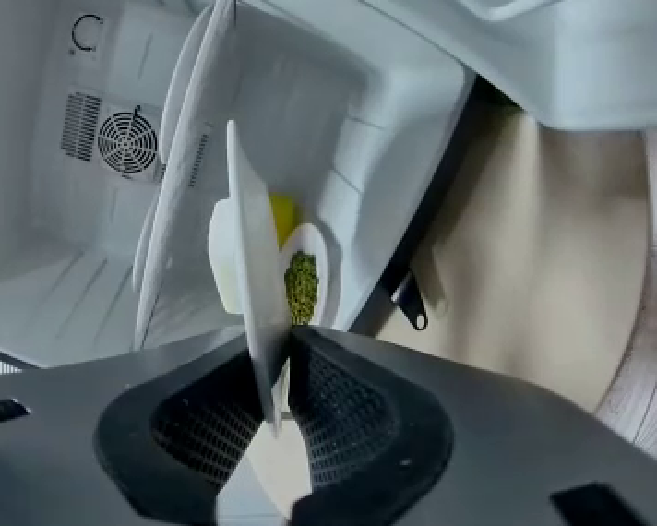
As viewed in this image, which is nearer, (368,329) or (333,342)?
(333,342)

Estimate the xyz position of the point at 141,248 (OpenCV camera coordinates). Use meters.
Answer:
(-0.170, -0.007, 0.221)

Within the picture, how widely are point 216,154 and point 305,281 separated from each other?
202 mm

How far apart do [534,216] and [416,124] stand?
10.7 cm

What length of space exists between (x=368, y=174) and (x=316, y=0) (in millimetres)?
144

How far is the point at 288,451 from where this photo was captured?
0.394m

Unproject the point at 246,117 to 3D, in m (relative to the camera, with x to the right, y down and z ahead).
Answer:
(-0.102, -0.183, 0.308)

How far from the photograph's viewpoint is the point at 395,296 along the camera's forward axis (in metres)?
0.246

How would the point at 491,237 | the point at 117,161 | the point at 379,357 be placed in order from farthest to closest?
1. the point at 117,161
2. the point at 491,237
3. the point at 379,357

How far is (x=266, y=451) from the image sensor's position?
1.471 feet

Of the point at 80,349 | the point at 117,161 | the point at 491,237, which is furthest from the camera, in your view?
the point at 117,161

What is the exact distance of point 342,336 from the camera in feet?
0.356

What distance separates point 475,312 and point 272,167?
289mm

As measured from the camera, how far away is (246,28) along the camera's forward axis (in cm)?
19.8

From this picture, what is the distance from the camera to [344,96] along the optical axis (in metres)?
0.313

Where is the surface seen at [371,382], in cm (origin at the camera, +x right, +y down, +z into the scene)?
(1.3, 3.4, 8.0)

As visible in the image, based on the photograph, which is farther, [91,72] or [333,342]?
[91,72]

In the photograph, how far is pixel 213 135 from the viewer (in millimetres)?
310

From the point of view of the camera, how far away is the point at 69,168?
265 mm

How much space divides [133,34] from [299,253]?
33.5cm

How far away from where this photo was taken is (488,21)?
0.059 metres

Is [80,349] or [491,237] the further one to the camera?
[80,349]

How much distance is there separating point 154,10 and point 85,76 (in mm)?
123
